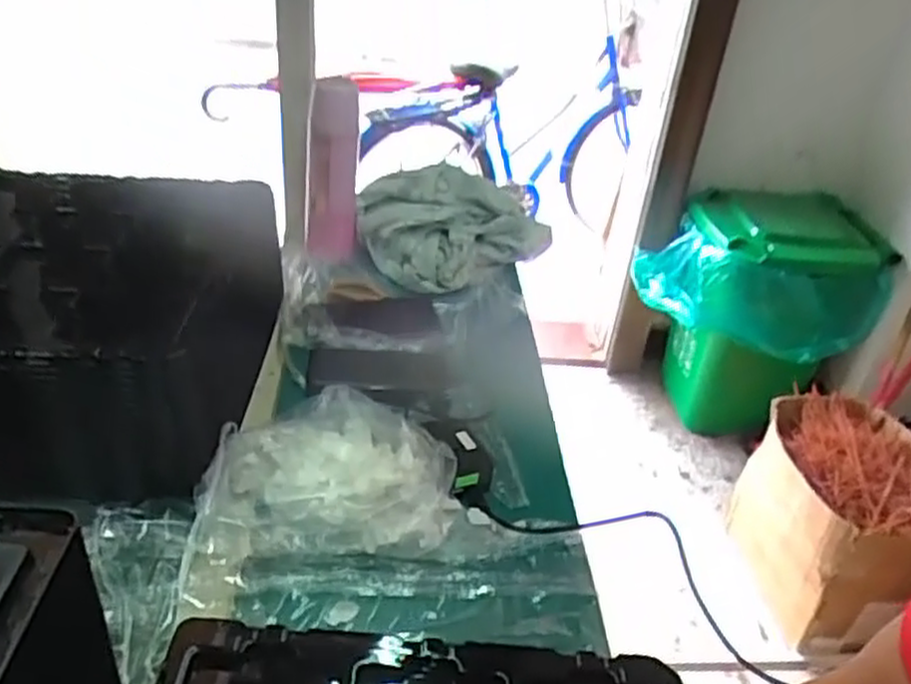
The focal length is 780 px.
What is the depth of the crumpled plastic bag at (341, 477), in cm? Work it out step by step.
Opposite edges: (214, 460), (454, 474)
Physical span ≈ 21.7 cm
Apparent span = √((454 - 214)² + (474 - 460)²) = 240 px
Distance = focal length · physical span / apparent span = 780 · 21.7 / 240 = 70.5 cm
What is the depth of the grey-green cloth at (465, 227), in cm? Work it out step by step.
Opposite edges: (356, 227), (550, 228)
Physical span ≈ 26.8 cm
Apparent span = √((550 - 356)² + (228 - 227)²) = 194 px
Distance = focal length · physical span / apparent span = 780 · 26.8 / 194 = 107.8 cm
